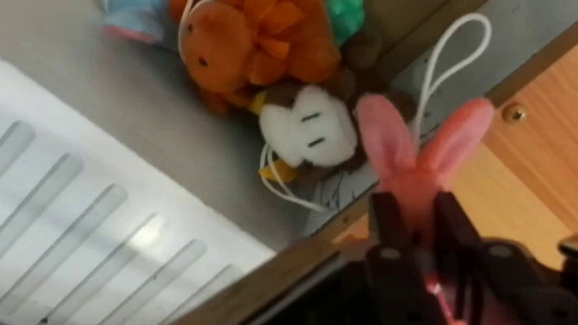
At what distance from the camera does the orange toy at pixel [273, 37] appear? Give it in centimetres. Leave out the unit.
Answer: 20.5
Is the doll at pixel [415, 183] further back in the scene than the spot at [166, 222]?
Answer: no
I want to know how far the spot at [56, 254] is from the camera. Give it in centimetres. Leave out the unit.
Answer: 20.3
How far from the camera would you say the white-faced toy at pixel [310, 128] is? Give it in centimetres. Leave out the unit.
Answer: 20.6
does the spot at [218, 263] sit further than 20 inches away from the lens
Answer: no
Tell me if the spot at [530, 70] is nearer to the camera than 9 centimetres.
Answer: no
